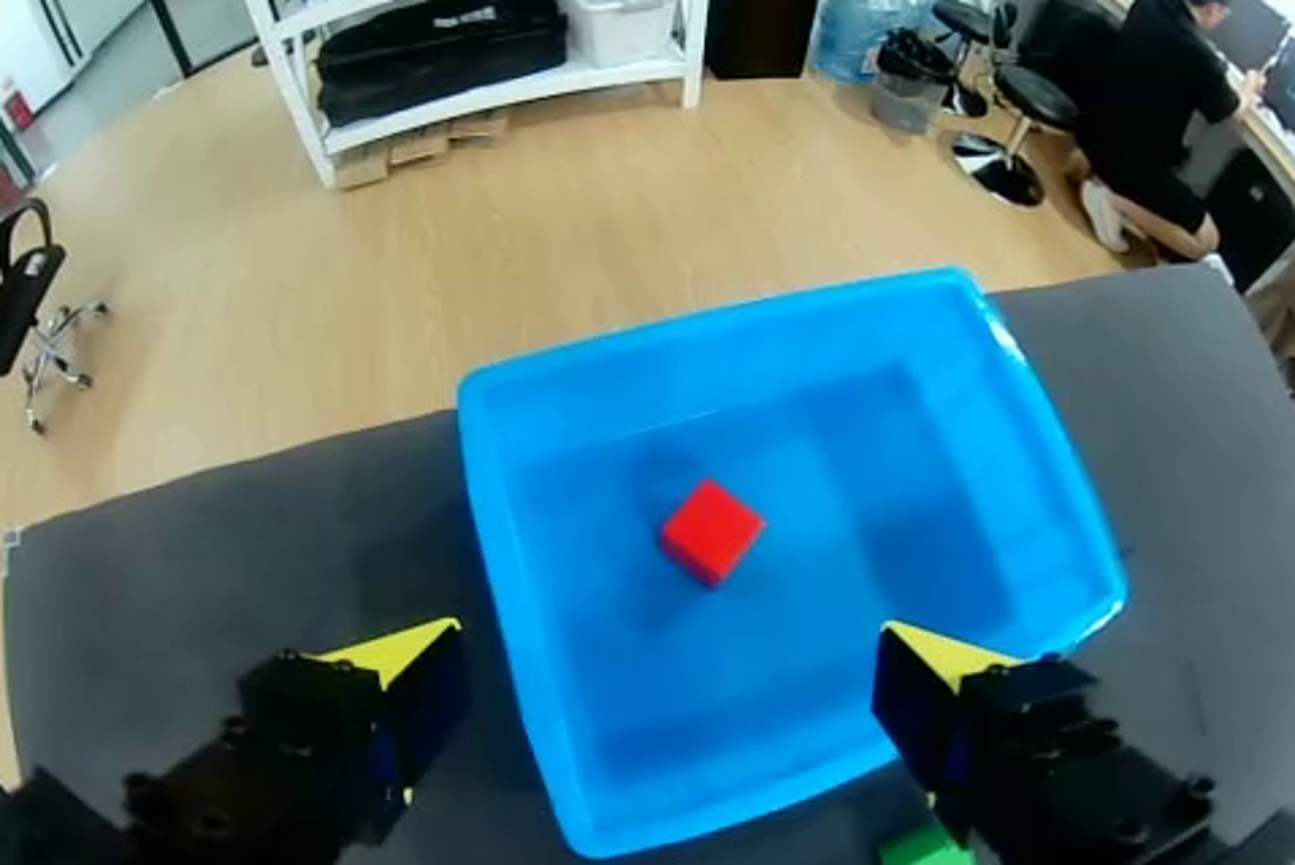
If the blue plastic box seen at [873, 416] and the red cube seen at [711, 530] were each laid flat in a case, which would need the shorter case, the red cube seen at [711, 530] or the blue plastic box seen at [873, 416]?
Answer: The red cube.
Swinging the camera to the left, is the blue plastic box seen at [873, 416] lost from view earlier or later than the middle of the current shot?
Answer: Earlier.
